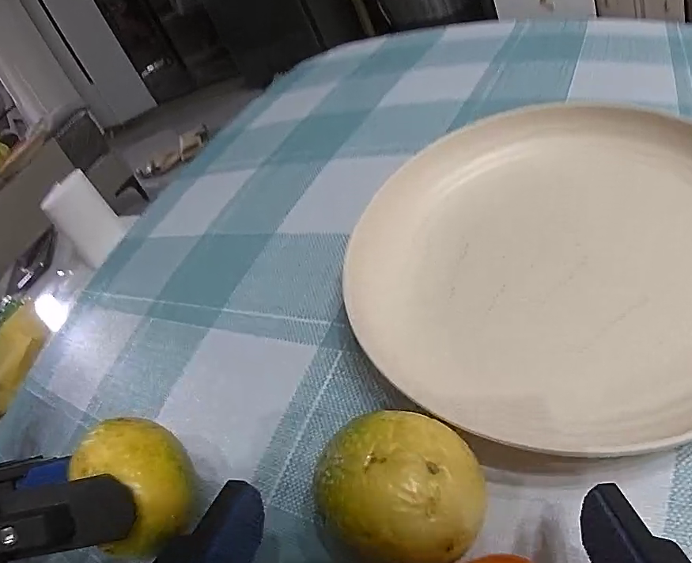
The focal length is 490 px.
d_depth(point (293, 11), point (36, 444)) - 1.70 metres
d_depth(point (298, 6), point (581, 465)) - 1.81 metres
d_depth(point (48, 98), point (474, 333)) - 2.83 metres
